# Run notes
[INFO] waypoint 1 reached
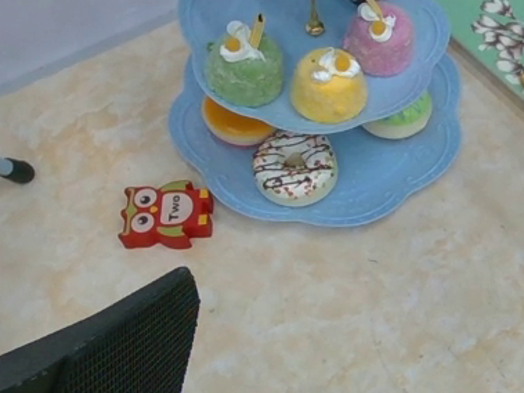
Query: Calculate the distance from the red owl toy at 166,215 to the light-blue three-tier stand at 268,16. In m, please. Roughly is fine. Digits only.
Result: 0.17
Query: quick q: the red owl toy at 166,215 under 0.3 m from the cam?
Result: no
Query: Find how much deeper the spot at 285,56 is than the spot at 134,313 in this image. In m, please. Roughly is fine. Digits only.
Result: 0.34
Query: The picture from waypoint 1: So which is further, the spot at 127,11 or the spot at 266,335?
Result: spot at 127,11
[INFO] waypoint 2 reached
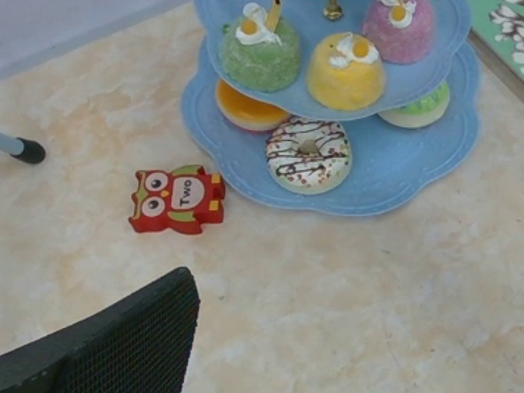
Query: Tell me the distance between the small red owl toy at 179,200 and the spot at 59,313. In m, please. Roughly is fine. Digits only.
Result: 0.12
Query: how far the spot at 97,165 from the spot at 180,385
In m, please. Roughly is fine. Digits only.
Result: 0.42
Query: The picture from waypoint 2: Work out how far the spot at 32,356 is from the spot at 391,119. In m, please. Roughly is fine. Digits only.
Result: 0.44
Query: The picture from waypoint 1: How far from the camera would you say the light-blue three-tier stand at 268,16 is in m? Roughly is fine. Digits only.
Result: 0.46
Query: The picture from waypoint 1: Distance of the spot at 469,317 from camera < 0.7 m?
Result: yes
